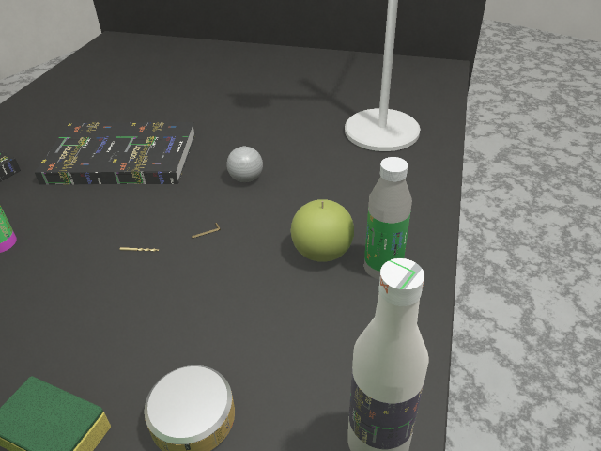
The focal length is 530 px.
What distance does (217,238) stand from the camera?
74.7 centimetres

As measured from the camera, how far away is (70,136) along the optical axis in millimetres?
922

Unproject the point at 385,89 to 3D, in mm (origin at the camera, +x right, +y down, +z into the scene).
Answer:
(143, -228, 892)

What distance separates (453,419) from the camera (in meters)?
1.454

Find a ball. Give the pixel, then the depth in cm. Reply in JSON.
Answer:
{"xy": [244, 164], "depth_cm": 80.7}

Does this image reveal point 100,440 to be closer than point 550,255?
Yes

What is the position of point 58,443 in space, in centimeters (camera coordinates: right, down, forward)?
(-22.1, 19.9, 48.6)

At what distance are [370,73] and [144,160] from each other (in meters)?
0.538

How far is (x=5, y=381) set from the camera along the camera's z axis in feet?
1.894

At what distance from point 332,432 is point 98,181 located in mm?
555

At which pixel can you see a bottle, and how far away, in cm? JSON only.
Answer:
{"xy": [389, 365], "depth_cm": 39.9}

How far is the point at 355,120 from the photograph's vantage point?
3.150 feet

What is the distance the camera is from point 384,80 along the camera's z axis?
2.893ft

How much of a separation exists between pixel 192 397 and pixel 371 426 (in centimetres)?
17.9

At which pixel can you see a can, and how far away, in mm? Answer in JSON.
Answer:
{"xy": [190, 410], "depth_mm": 508}

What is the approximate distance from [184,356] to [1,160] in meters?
0.516

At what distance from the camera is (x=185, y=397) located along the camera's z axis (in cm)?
51.8

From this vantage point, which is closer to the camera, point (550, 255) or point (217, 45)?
point (217, 45)

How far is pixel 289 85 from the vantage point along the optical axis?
110.7 centimetres

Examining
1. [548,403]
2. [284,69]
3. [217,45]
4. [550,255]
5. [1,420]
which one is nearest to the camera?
[1,420]
